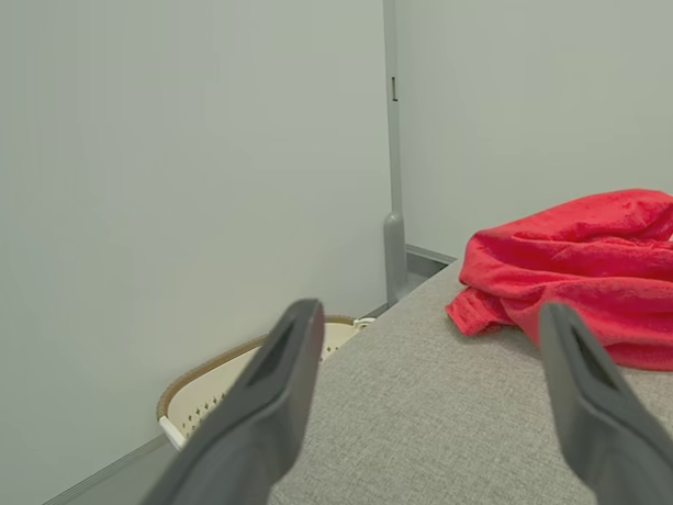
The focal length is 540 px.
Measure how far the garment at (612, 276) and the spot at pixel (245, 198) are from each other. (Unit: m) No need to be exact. 0.50
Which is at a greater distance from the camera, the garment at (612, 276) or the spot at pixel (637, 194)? spot at pixel (637, 194)
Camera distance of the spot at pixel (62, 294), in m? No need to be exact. 0.60
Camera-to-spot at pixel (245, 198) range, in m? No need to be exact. 0.71
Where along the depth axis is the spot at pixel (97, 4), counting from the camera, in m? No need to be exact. 0.55
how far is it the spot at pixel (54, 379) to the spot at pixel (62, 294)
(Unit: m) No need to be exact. 0.10
